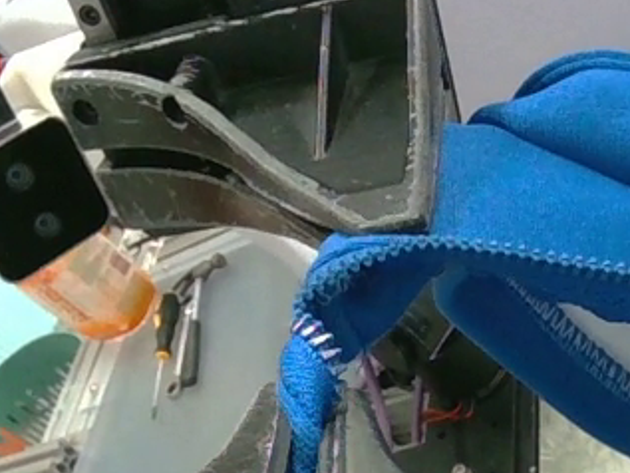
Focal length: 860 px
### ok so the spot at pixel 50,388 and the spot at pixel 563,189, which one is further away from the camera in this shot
spot at pixel 50,388

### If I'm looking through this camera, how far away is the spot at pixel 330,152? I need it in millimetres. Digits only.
187

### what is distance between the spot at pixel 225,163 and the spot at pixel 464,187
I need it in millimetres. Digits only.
63

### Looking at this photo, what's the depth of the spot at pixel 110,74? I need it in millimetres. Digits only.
222

